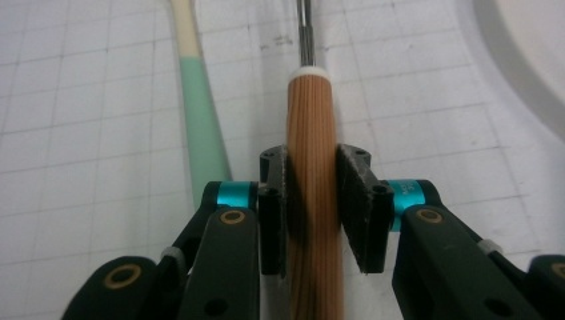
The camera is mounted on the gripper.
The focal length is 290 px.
Which is nearer in depth, the point at (129, 206) or the point at (215, 20)?
The point at (129, 206) is closer.
distance from camera to the point at (152, 23)?
About 0.147 m.
Tell me the distance from the viewpoint to the point at (343, 47).
0.133 m from the camera.
Depth to the point at (37, 30), please.
About 0.152 m from the camera.
I wonder if the point at (513, 190) is further away from the camera than the point at (423, 227). Write 1 for yes and 0 for no.
1
